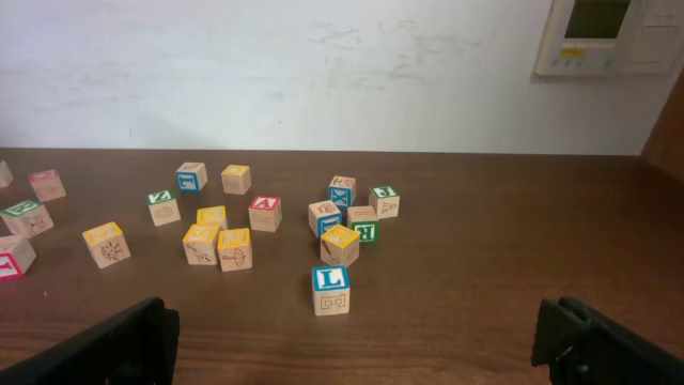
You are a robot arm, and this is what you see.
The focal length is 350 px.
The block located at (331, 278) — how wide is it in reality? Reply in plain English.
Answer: I'd put it at 3.1 cm.
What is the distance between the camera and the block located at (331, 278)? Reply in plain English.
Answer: Somewhere near 30.4 cm.
